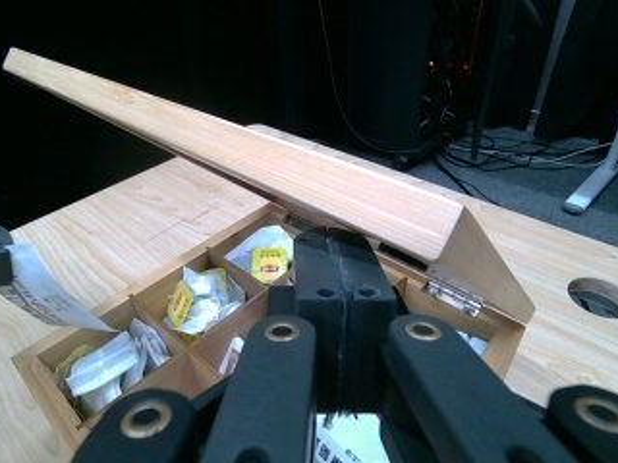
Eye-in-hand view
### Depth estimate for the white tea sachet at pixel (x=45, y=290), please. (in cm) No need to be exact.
18 cm.

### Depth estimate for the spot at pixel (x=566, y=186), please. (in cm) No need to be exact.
171 cm.

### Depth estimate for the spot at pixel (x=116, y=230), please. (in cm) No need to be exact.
48 cm.

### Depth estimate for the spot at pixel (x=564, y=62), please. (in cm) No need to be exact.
183 cm.

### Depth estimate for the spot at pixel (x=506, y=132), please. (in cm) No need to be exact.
211 cm.

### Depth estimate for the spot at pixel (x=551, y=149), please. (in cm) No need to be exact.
194 cm.

